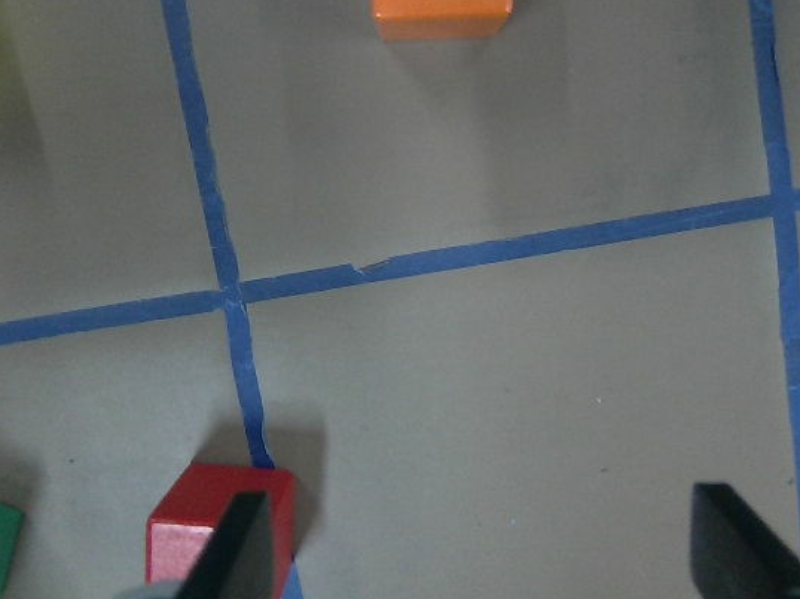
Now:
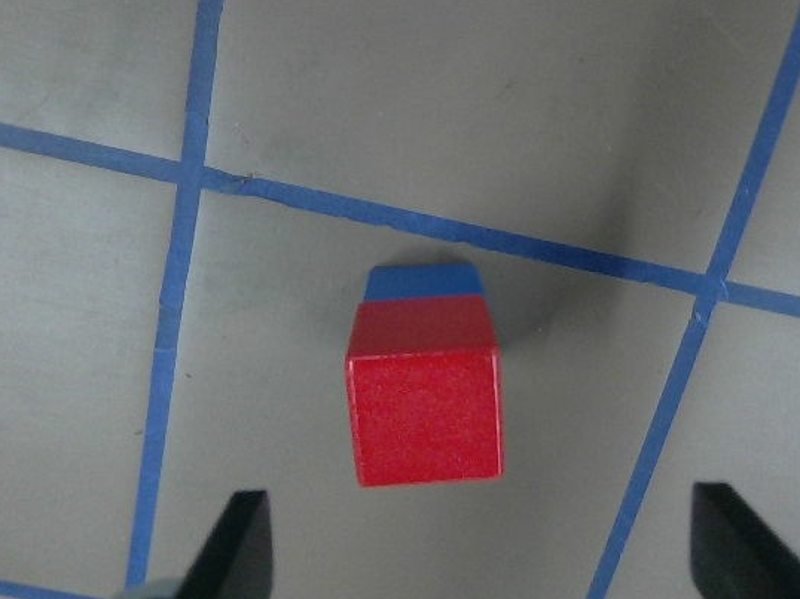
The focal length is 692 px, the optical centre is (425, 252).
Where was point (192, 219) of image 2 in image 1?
[793, 245]
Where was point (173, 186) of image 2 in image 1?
[768, 220]
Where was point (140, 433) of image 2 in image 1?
[790, 482]
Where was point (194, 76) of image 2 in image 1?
[764, 110]
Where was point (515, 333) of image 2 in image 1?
out of view
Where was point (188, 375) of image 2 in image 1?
out of view
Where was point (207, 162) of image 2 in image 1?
[795, 185]
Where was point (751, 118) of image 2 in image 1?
out of view
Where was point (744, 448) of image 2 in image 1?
out of view
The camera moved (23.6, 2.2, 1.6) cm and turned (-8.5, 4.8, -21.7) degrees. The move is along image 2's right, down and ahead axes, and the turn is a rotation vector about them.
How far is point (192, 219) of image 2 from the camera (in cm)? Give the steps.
Match in image 1: (793, 245)
Lens distortion: small
Corrected for the turn = (793, 245) rotated by (8.5, -4.8, 21.7) degrees = (719, 268)
Shift in x = 719 - 192 = 527 px
Pixels from centre = 719 - 425 = 294 px
Depth = (focal length * move right - pixels from centre * move ahead) / shift = (692 * 23.6 - 294 * 1.6) / 527 = (16331.2 - 470.4) / 527 = 15860.8 / 527 = 30.1 cm
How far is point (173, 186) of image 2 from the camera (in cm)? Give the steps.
Match in image 1: (768, 220)
Lens distortion: small
Corrected for the turn = (768, 220) rotated by (8.5, -4.8, 21.7) degrees = (708, 237)
Shift in x = 708 - 173 = 535 px
Pixels from centre = 708 - 425 = 283 px
Depth = (focal length * move right - pixels from centre * move ahead) / shift = (692 * 23.6 - 283 * 1.6) / 535 = (16331.2 - 452.8) / 535 = 15878.4 / 535 = 29.7 cm
